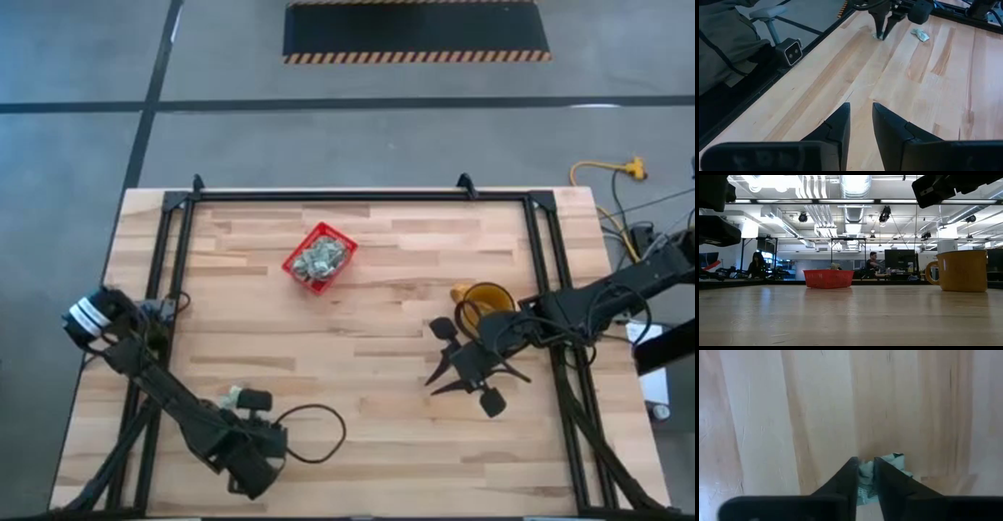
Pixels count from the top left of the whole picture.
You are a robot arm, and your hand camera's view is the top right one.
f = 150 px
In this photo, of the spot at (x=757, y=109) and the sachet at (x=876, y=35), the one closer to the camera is the spot at (x=757, y=109).
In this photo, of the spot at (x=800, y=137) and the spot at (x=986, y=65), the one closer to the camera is the spot at (x=800, y=137).
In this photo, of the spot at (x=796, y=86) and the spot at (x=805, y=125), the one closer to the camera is the spot at (x=805, y=125).
